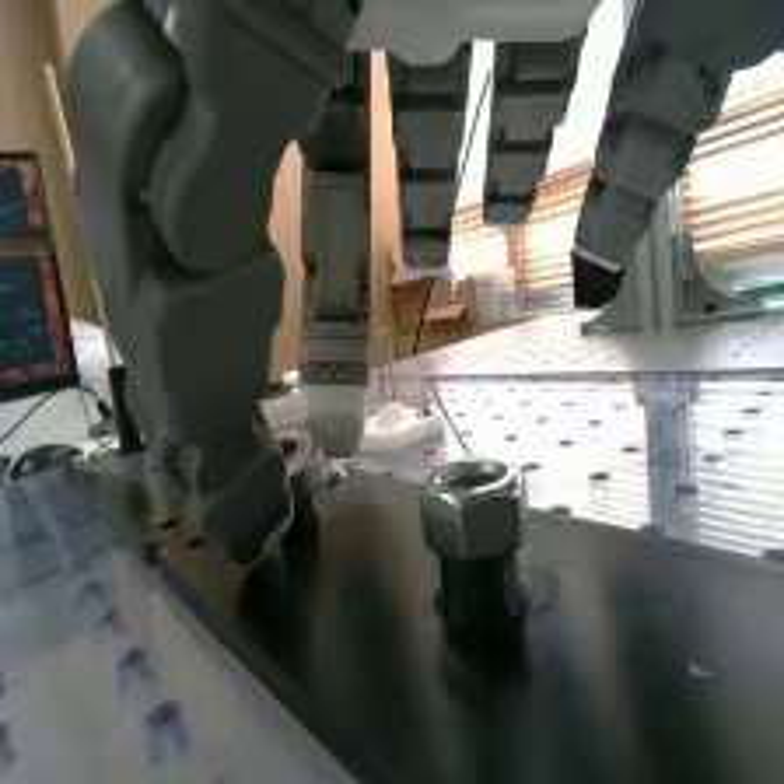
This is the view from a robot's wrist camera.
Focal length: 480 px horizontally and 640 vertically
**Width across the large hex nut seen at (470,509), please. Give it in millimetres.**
Roughly 18 mm.

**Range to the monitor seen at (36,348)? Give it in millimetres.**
Roughly 829 mm.

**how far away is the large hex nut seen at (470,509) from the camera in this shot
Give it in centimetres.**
Roughly 8.2 cm.

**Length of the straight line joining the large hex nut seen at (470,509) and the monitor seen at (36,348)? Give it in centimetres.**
Roughly 98.7 cm.

